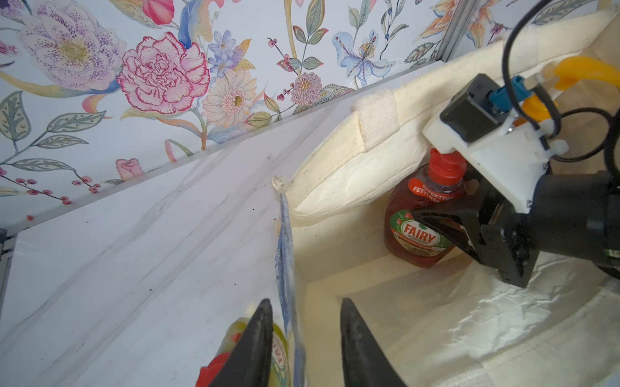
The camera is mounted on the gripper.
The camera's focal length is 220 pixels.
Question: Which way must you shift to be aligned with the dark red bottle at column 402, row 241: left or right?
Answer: right

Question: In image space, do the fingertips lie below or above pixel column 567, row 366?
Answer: above

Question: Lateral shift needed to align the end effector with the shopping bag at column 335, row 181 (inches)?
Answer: right: 1.1 in

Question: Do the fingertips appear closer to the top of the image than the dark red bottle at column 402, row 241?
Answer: no

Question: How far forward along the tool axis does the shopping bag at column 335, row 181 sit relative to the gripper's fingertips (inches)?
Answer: about 4.9 in

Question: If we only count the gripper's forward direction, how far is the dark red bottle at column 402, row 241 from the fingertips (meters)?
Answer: about 0.163 m

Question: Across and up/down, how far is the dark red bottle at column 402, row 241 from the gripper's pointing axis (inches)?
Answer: right: 4.9 in, down: 3.9 in

